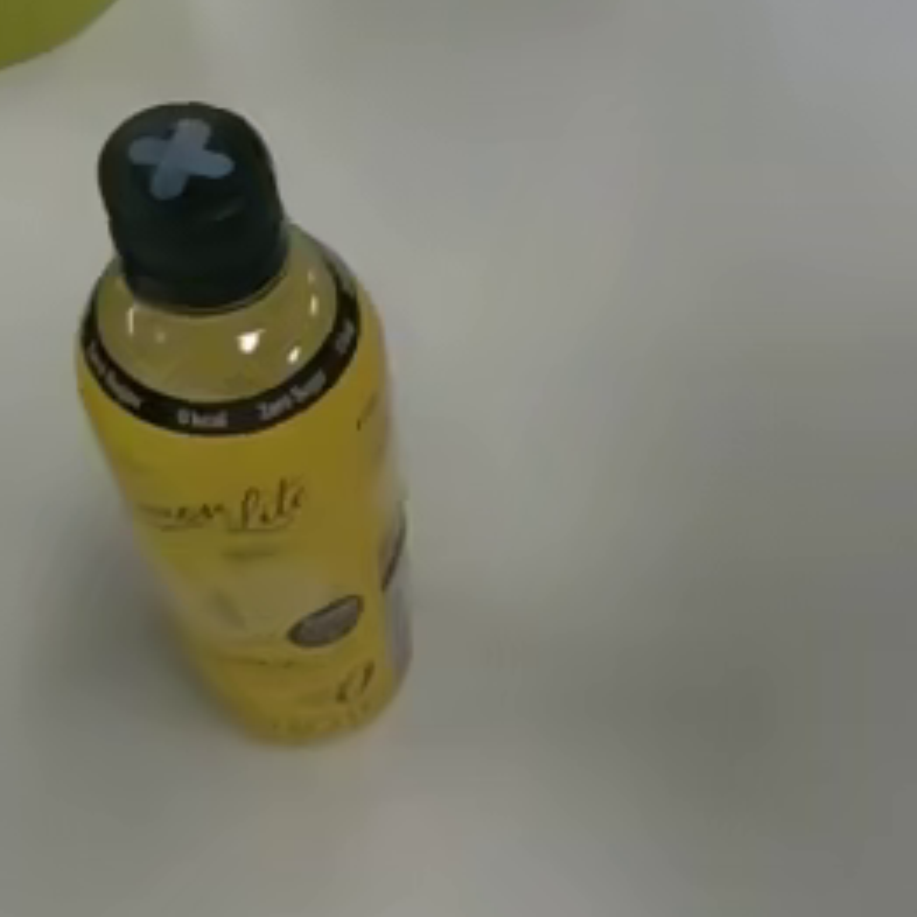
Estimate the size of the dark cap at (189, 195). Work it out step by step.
Actual size: about 3.5 cm
Endpoints: (170, 106), (214, 305)
Apparent size = sqrt((214 - 170)^2 + (305 - 106)^2) = 204 px
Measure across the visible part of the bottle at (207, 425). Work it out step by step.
Actual size: about 5.9 cm
Endpoints: (101, 439), (389, 403)
Apparent size = sqrt((389 - 101)^2 + (439 - 403)^2) = 290 px
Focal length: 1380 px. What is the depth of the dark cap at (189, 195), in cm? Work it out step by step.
Distance = focal length * actual size / apparent size = 1380 * 3.5 / 204 = 23.7 cm
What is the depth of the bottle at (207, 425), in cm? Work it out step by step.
Distance = focal length * actual size / apparent size = 1380 * 5.9 / 290 = 28.1 cm
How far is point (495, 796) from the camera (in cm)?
40.7
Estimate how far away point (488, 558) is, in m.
0.443
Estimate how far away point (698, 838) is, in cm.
40.8
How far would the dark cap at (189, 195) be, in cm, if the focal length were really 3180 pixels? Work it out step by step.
Distance = focal length * actual size / apparent size = 3180 * 3.5 / 204 = 54.6 cm
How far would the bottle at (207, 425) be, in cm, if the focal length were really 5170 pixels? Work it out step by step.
Distance = focal length * actual size / apparent size = 5170 * 5.9 / 290 = 105.2 cm
